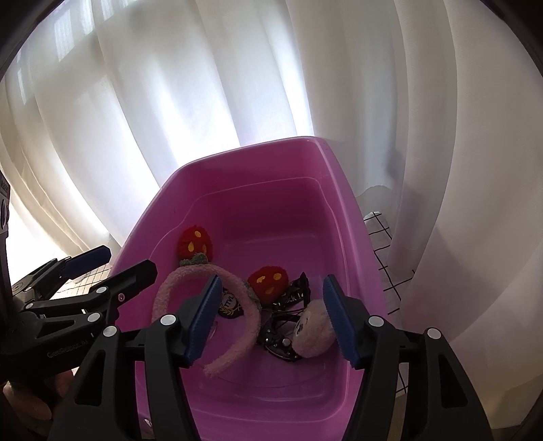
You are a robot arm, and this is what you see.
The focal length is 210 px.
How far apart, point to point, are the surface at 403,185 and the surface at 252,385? Approximately 32.5 centimetres.
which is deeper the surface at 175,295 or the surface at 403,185 The surface at 175,295.
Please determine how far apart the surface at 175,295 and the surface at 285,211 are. Approximately 22.8 centimetres.
